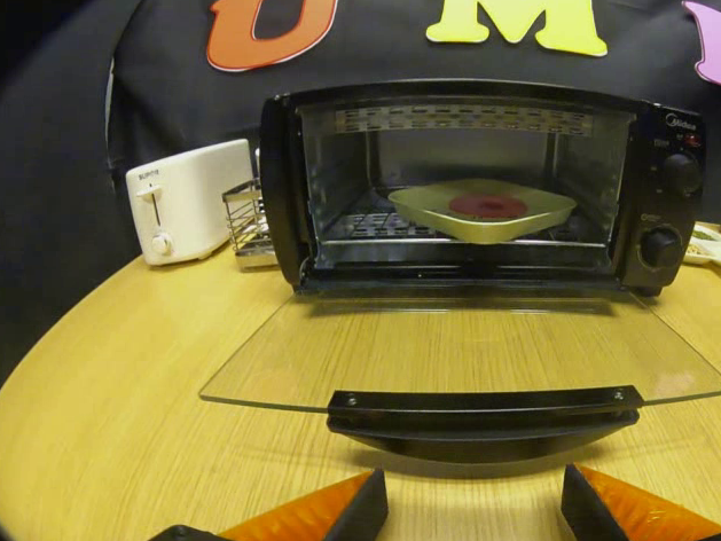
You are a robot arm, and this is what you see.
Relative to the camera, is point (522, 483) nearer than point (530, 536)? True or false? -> False.
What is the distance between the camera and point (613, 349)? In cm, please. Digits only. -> 19.2
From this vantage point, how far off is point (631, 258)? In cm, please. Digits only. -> 21.5
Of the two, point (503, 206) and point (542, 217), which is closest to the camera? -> point (542, 217)
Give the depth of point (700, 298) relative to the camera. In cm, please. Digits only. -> 22.5
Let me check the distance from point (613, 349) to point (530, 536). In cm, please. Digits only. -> 15.5
